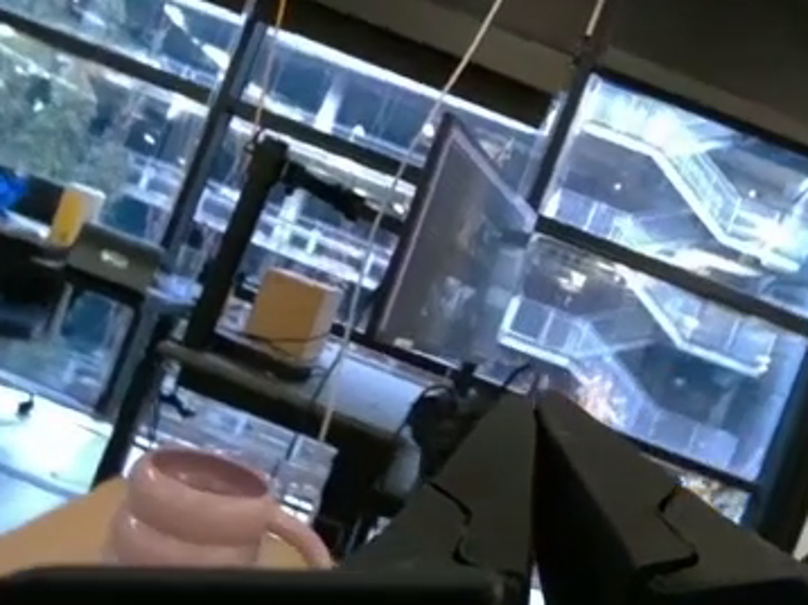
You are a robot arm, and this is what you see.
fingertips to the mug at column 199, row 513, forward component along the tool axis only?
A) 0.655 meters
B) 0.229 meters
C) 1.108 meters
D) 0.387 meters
B)
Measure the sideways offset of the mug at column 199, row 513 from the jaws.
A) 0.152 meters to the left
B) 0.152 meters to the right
A)
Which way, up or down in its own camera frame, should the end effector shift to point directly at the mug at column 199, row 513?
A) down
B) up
A)
